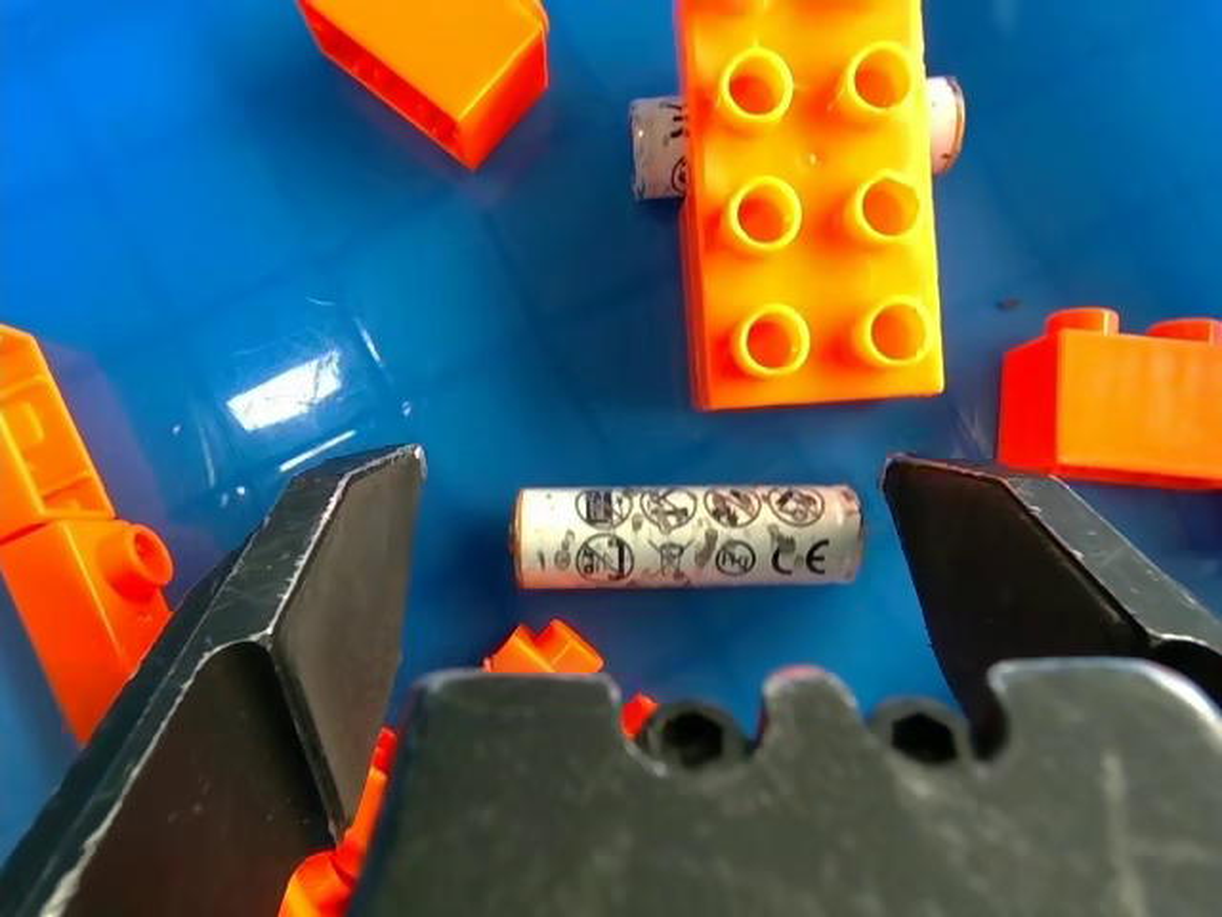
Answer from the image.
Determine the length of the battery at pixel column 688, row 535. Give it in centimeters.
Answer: The true length of the battery at pixel column 688, row 535, not its pixel size, is 4.5 cm.
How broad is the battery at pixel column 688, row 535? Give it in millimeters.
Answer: The span of the battery at pixel column 688, row 535 from edge to edge is 13 mm.
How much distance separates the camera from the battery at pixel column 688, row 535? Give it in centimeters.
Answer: The distance from the camera to the battery at pixel column 688, row 535 is 9.8 cm.
